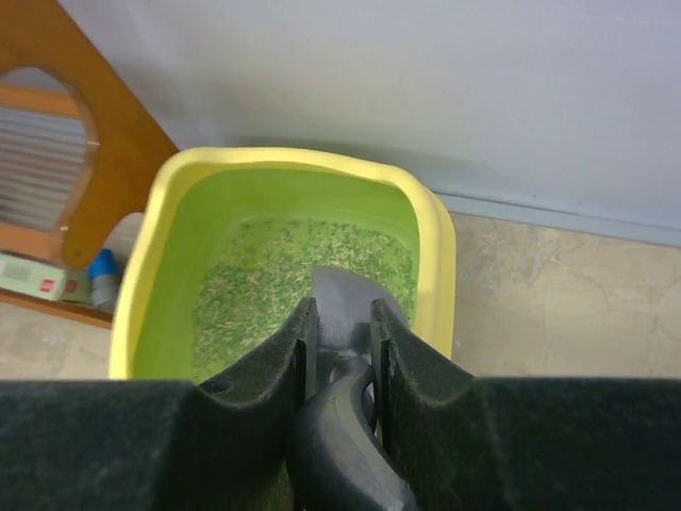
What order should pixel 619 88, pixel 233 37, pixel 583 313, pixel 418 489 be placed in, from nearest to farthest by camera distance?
pixel 418 489
pixel 619 88
pixel 233 37
pixel 583 313

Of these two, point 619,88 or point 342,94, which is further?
point 342,94

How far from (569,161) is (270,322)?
33.6cm

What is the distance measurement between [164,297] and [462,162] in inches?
12.92

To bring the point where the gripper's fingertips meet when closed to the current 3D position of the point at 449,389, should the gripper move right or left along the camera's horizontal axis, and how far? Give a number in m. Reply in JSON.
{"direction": "right", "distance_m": 0.018}

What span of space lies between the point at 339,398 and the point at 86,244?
31.4 centimetres

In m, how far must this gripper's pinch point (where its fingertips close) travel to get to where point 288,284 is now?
0.317

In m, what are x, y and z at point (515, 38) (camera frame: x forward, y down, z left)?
(0.273, -0.147, -0.111)

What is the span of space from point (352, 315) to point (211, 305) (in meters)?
0.347

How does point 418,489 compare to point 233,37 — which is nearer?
point 418,489

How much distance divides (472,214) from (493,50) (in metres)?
0.217

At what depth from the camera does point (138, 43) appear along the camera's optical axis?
35.7 centimetres

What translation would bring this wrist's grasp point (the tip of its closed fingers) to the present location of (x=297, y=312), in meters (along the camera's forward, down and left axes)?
(-0.022, 0.000, 0.014)

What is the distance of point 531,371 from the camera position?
424mm

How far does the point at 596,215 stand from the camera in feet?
1.516

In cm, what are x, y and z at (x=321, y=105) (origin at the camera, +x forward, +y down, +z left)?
(39.2, -14.6, 2.4)

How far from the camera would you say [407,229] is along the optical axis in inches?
17.11

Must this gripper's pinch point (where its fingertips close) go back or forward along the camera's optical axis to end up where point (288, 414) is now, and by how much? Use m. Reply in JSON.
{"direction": "back", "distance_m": 0.066}

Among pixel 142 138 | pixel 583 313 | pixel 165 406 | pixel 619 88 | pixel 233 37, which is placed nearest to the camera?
pixel 165 406

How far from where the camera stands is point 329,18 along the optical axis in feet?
0.959

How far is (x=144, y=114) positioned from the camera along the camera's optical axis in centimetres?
36.0

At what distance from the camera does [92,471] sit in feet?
0.100

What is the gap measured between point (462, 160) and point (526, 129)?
7.8cm

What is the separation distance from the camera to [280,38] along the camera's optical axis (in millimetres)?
320

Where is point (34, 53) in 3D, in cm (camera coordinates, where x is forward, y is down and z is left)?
(25.3, -12.7, 19.2)

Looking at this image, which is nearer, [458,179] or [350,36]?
[350,36]

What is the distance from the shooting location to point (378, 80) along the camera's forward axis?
1.123ft
